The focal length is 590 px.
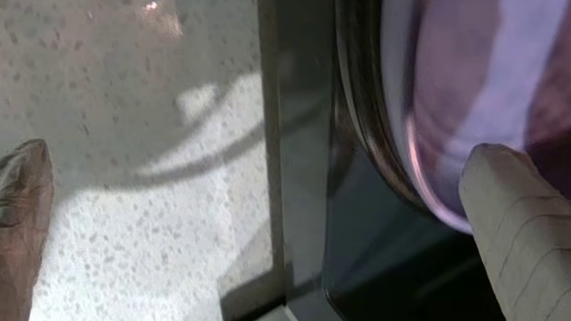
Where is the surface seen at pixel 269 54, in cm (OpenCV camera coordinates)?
(-0.7, -3.9, 22.4)

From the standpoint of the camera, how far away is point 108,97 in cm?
19.9

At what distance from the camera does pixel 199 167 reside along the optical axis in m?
0.24

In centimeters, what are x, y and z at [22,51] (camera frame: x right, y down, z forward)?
(-8.1, -3.4, 17.4)

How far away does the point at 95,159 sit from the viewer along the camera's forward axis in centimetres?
21.1

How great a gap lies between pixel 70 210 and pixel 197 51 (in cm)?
7.7

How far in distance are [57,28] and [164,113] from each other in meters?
0.05

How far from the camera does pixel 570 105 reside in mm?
225

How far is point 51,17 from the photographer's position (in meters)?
0.17

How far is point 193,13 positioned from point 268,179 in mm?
90

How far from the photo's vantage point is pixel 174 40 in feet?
0.66

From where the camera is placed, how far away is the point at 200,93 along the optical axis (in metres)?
0.22

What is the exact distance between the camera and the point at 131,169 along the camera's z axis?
0.22 m
